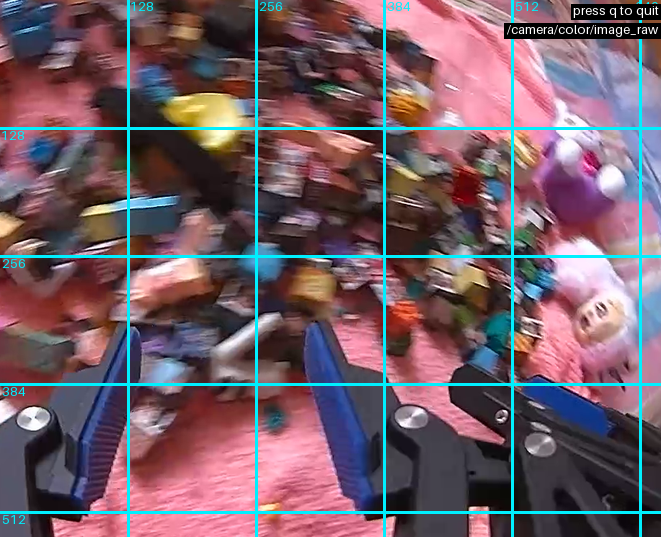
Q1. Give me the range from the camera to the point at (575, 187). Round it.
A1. 49 cm

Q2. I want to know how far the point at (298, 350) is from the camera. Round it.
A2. 31 cm

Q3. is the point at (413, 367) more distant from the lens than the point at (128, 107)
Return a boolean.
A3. True

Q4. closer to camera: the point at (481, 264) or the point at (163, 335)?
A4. The point at (163, 335)

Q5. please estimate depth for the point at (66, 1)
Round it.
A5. 34 cm

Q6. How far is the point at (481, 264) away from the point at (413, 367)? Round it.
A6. 12 cm

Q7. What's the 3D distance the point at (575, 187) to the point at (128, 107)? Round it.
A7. 50 cm

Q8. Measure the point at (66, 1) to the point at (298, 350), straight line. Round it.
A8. 41 cm

